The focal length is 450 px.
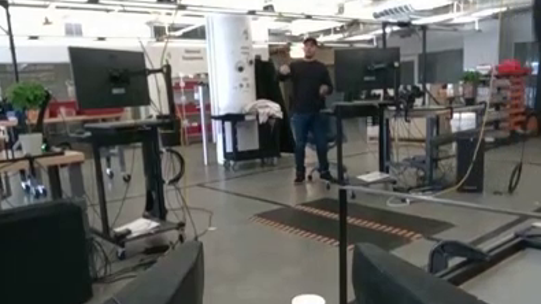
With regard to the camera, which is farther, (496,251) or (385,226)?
(385,226)

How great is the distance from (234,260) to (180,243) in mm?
512

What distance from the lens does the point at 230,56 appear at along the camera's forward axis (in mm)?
4197

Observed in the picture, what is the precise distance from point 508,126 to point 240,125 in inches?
97.89

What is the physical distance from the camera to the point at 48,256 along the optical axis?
2.15 metres

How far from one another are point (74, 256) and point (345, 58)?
229.0 centimetres

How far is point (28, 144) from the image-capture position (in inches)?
84.18

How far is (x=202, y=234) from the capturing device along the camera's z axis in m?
3.14

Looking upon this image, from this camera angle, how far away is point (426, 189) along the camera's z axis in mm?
3445

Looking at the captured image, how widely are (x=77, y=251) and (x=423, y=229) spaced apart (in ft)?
6.79

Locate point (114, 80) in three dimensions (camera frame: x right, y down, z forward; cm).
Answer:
(-79.6, -36.5, 223.6)

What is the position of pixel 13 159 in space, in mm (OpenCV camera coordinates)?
(-1225, 34, 2023)

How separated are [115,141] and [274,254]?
117.2 cm

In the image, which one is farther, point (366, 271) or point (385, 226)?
point (385, 226)

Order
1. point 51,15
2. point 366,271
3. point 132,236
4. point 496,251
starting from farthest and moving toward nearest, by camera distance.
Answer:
point 51,15
point 132,236
point 496,251
point 366,271

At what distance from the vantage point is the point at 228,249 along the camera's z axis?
2825 mm

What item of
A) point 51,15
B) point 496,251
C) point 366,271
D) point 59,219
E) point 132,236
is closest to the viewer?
point 366,271

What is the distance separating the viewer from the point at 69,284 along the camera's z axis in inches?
87.41

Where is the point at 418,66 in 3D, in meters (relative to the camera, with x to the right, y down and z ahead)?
(1.525, -0.881, 4.791)

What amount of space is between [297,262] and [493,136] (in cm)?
258.4

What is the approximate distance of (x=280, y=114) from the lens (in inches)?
162.18

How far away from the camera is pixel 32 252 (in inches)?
82.83

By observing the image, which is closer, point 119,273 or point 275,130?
point 119,273
